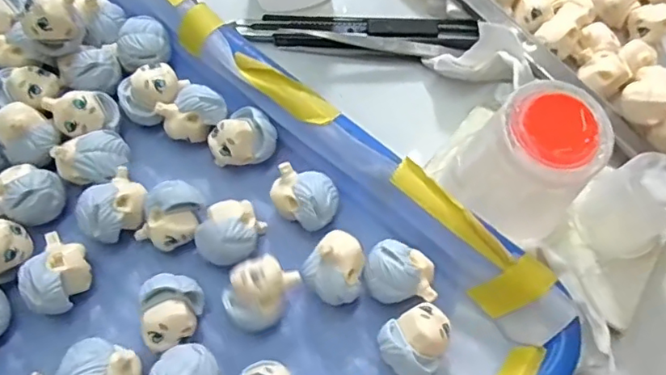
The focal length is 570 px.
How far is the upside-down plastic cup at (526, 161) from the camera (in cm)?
22.1
